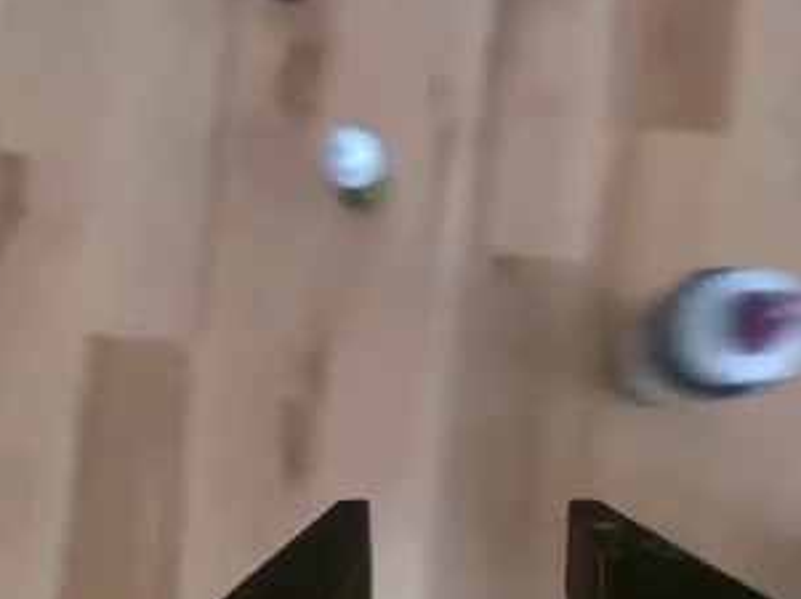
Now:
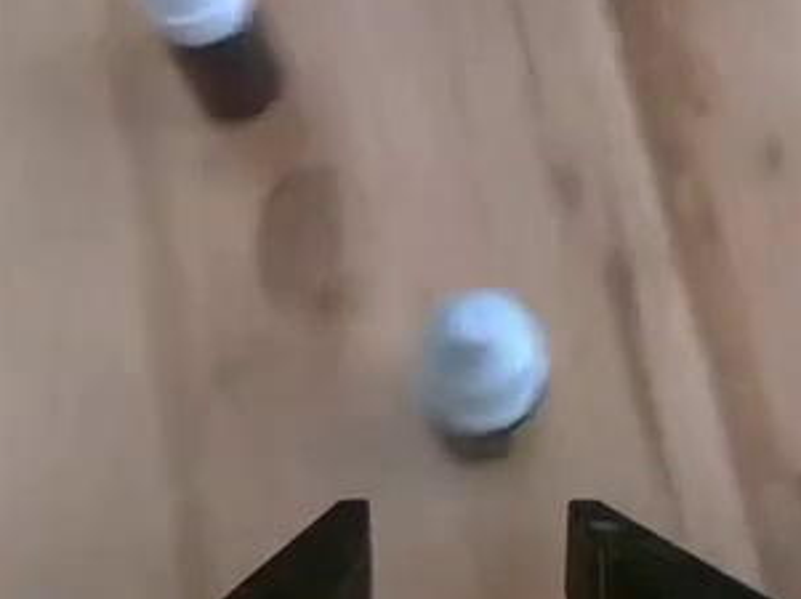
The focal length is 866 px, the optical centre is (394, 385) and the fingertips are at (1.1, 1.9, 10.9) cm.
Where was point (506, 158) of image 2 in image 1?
[413, 62]
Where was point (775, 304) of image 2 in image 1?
[514, 176]
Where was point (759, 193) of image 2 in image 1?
[529, 119]
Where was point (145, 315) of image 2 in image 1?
[213, 92]
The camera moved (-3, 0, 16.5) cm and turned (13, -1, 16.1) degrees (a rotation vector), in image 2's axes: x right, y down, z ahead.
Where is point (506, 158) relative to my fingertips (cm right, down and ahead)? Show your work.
In image 1: (413, 62)
Lens distortion: small
Without the rotation = (413, 62) rotated by (-13, 1, -16.1) degrees = (368, 274)
Disparity in x = 368 - 506 = -138 px
Pixels from centre = 368 - 394 = -26 px
Depth = (focal length * move right - pixels from centre * move ahead) / disparity = (866 * (-3) - (-26) * 16.5) / (-138) = (-2598 - (-429)) / (-138) = -2169 / (-138) = 15.7 cm
Right of the camera = (x - centre x) * depth / focal length = (506 - 394) * 15.7 / 866 = 2.0 cm
Down from the camera = (y - centre y) * depth / focal length = (158 - 385) * 15.7 / 866 = -4.1 cm
From the fingertips = (right, down, depth) - fingertips = (2.0, -4.1, 15.7) - (1.1, 1.9, 10.9) = (0.9, -6.0, 4.8) cm
Is that point where the fingertips would close? no
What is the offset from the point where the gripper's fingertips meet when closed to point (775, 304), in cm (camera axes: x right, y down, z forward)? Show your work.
In image 1: (514, 176)
Lens distortion: small
Without the rotation = (514, 176) rotated by (-13, 1, -16.1) degrees = (491, 348)
Disparity in x = 491 - 775 = -284 px
Pixels from centre = 491 - 394 = 97 px
Depth = (focal length * move right - pixels from centre * move ahead) / disparity = (866 * (-3) - 97 * 16.5) / (-284) = (-2598 - 1600.5) / (-284) = -4198.5 / (-284) = 14.8 cm
Right of the camera = (x - centre x) * depth / focal length = (775 - 394) * 14.8 / 866 = 6.5 cm
Down from the camera = (y - centre y) * depth / focal length = (304 - 385) * 14.8 / 866 = -1.4 cm
From the fingertips = (right, down, depth) - fingertips = (6.5, -1.4, 14.8) - (1.1, 1.9, 10.9) = (5.4, -3.3, 3.9) cm
Is that point where the fingertips would close? no
